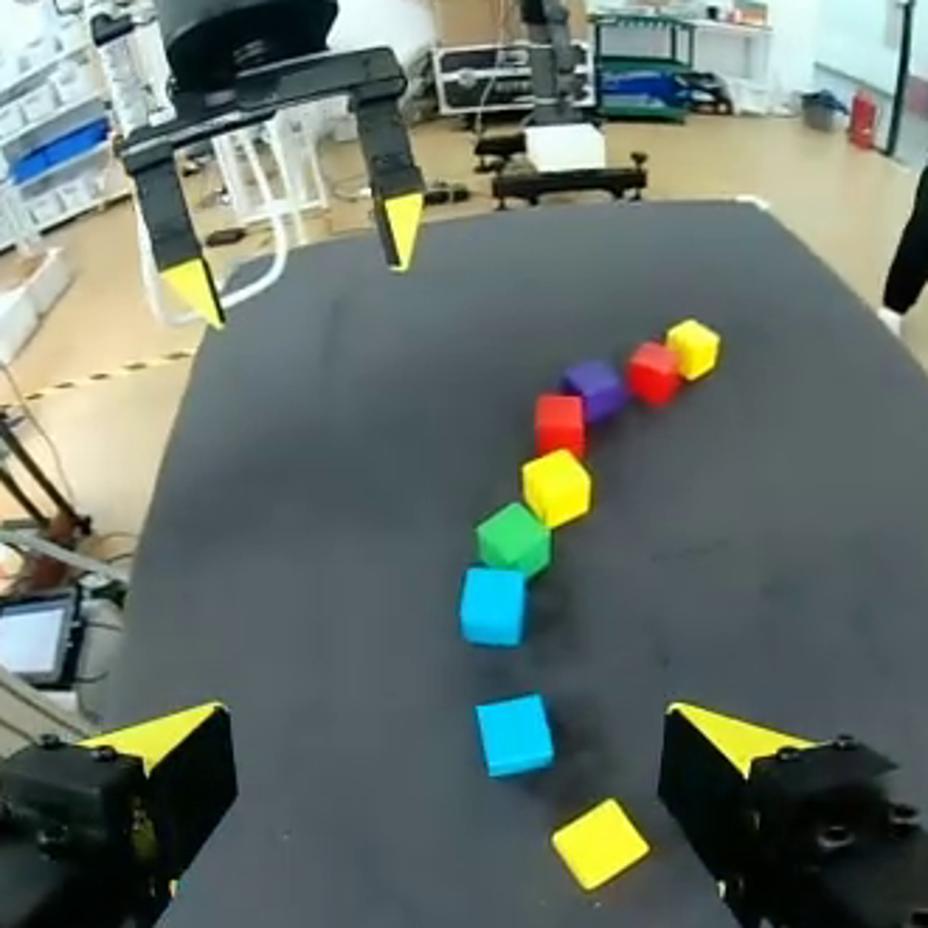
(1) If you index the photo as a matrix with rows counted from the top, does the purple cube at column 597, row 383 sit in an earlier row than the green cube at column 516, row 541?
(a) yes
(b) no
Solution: a
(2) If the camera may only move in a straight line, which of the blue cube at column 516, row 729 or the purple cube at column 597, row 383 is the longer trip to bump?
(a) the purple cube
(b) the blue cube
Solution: a
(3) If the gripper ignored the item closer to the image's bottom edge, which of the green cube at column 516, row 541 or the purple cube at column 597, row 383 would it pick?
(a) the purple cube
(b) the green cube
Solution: a
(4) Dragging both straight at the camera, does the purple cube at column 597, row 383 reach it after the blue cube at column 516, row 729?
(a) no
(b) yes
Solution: b
